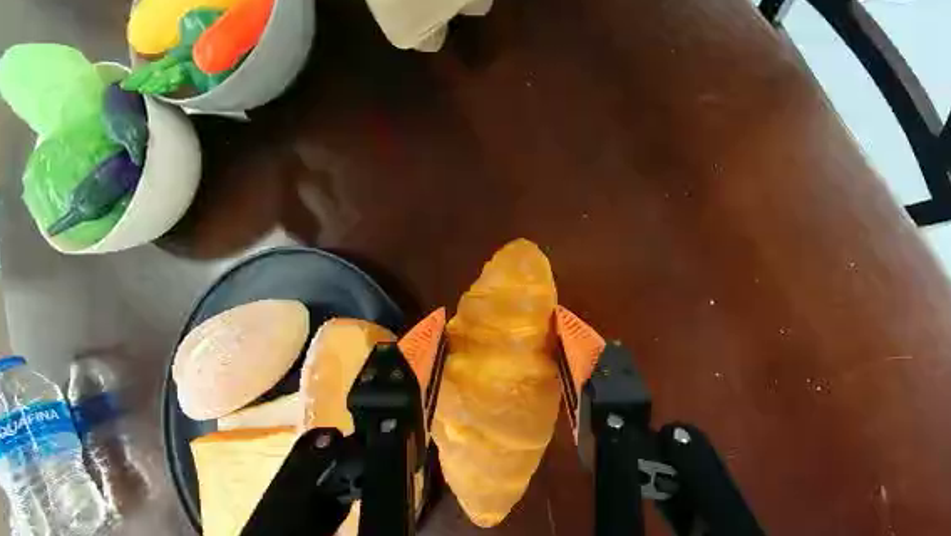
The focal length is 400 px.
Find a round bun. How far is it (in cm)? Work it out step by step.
Location: (243, 357)
Edge pixels: (221, 312), (262, 394)
Size in the image = sqrt((262 - 221)^2 + (394 - 312)^2) = 92 px
Real size ≈ 6.8 cm
Distance from the camera = focal length * real size / size in the image = 400 * 6.8 / 92 = 29.6 cm
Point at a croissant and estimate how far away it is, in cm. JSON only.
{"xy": [498, 382], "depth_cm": 17.2}
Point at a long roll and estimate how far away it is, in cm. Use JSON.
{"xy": [342, 369], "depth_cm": 24.5}
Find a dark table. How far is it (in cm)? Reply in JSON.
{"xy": [737, 330], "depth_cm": 23.2}
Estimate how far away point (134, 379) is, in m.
0.379
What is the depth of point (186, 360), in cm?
28.0
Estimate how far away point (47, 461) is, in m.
0.350
